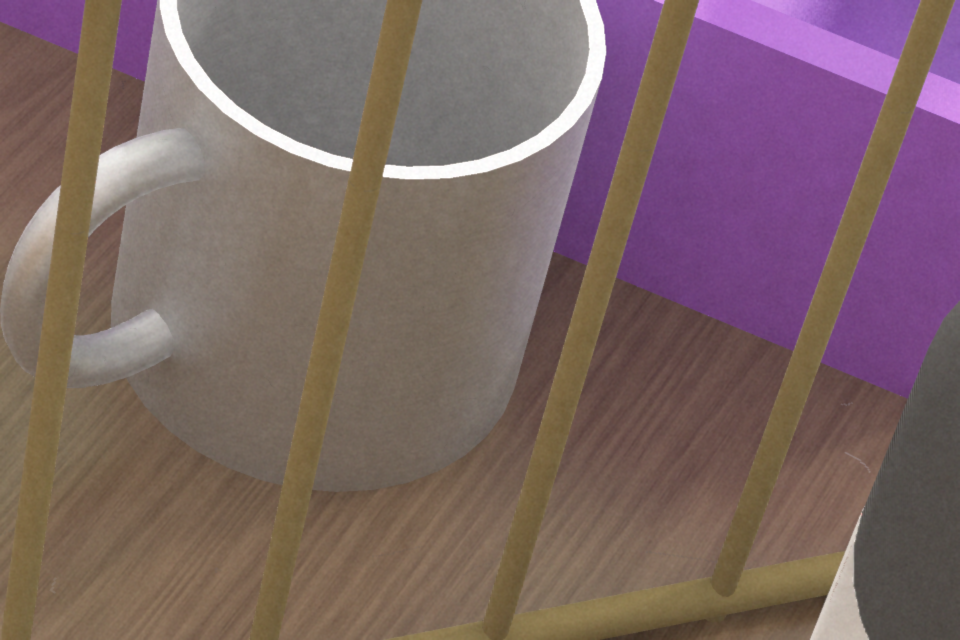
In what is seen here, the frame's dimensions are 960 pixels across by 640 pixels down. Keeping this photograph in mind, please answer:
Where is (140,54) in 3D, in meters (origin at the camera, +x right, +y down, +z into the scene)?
(-0.071, -0.056, 0.768)

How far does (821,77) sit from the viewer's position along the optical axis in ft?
2.30

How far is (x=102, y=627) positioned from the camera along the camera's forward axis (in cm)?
67.5

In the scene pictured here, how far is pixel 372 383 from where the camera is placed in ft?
2.24

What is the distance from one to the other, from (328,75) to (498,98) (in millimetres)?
37

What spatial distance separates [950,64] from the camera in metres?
0.82

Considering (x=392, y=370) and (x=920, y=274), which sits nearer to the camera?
(x=392, y=370)

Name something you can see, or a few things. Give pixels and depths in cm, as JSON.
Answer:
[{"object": "mug", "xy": [275, 218], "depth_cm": 65.5}]

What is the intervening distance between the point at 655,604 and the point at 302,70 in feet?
0.43

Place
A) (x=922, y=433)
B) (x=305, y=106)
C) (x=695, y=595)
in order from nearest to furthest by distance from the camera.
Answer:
(x=922, y=433), (x=695, y=595), (x=305, y=106)

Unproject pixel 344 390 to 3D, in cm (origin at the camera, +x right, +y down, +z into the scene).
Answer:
(-2.5, 1.3, 68.5)

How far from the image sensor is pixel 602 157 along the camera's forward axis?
2.420ft

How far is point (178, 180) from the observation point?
65.6 centimetres

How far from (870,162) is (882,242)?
116mm

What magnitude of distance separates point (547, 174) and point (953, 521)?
19.6 cm

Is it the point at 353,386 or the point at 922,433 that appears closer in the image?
the point at 922,433

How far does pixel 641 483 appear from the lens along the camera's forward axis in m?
0.72

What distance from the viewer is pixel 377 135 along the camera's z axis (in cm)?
55.8
